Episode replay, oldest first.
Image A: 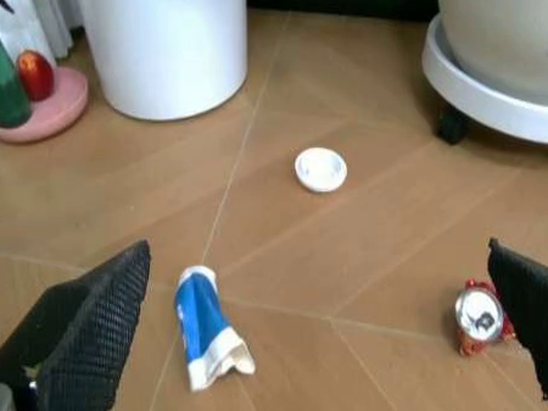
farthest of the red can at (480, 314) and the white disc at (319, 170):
The white disc
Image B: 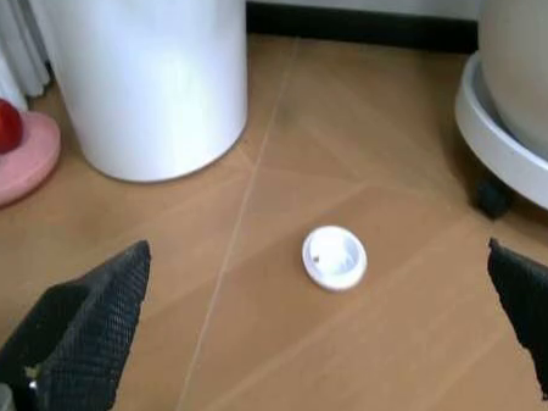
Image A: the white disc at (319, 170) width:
9cm
